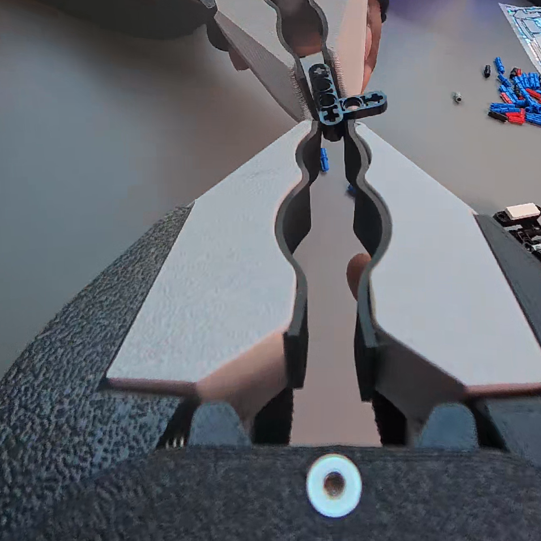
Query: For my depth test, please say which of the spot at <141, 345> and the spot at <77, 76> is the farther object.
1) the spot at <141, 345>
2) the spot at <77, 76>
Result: 2) the spot at <77, 76>
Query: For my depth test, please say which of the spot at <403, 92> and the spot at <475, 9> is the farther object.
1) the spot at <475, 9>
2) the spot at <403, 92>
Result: 1) the spot at <475, 9>
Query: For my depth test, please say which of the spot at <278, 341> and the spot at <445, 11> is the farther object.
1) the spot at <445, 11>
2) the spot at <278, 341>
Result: 1) the spot at <445, 11>
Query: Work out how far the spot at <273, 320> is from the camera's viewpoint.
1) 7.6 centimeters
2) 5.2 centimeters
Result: 1) 7.6 centimeters
